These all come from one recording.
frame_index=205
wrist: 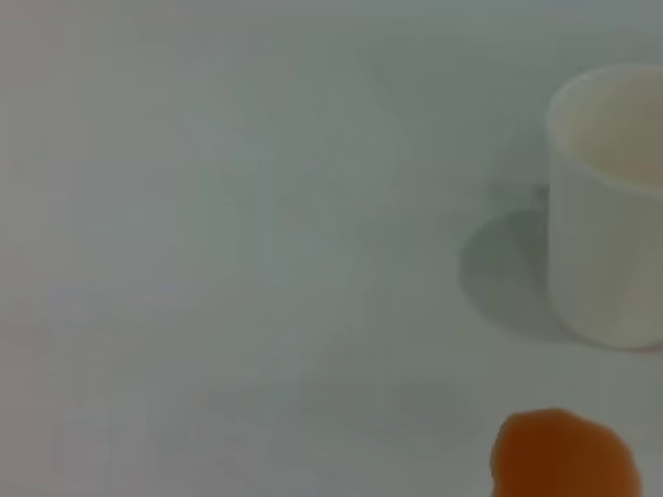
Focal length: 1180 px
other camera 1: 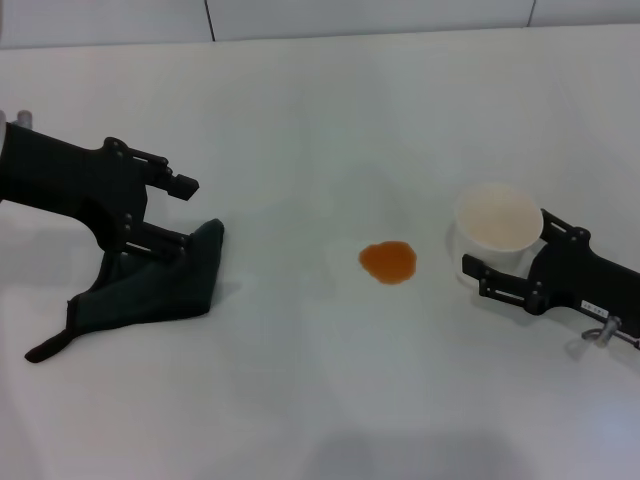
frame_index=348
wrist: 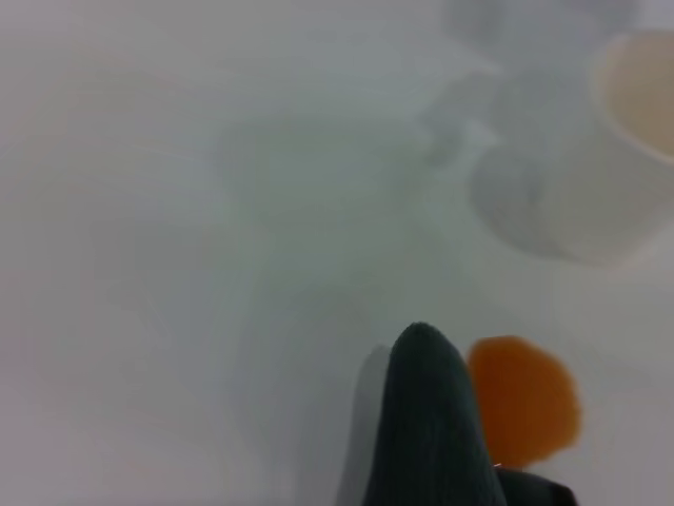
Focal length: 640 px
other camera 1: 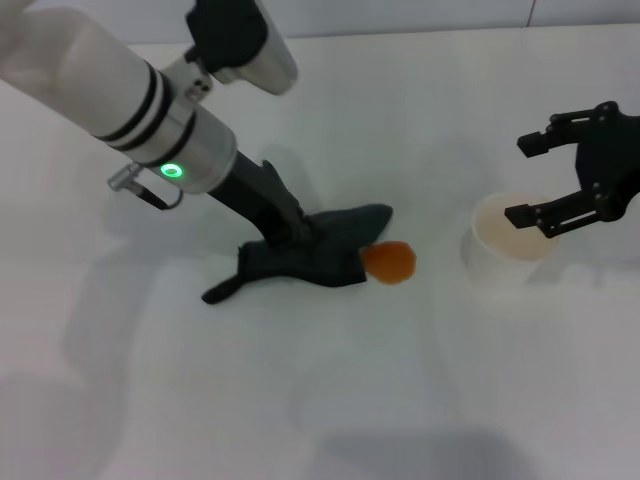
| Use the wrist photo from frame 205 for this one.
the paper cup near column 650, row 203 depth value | 37 cm |
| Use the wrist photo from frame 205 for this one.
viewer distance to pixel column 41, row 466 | 38 cm |
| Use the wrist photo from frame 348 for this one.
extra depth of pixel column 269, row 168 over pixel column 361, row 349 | 4 cm |
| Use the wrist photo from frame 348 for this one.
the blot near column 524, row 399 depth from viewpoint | 25 cm |
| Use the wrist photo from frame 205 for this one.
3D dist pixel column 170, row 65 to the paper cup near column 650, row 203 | 25 cm |
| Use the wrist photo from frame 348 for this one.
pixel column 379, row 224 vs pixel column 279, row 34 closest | pixel column 379, row 224 |
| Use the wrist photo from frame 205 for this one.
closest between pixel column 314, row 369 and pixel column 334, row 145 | pixel column 314, row 369 |
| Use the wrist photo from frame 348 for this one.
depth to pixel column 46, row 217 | 28 cm |
